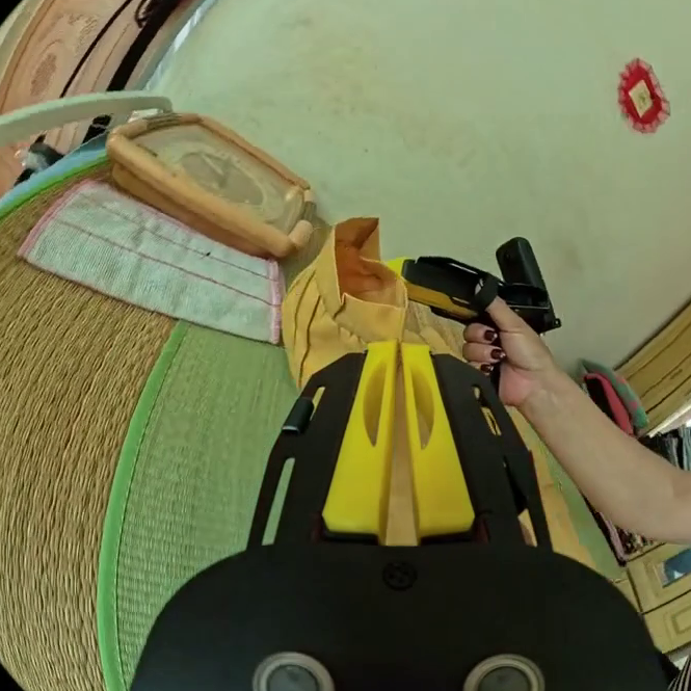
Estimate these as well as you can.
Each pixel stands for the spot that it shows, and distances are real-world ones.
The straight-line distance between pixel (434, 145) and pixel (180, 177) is 65.8 cm.
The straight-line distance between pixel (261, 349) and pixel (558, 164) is 101.0 cm.
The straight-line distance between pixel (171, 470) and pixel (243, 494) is 7.5 cm.
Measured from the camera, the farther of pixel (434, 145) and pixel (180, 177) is pixel (434, 145).
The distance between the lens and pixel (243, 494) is 26.6 cm.
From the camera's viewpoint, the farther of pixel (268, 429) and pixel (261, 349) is pixel (261, 349).
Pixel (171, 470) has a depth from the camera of 24.1 cm.
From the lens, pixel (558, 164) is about 65.9 cm away.
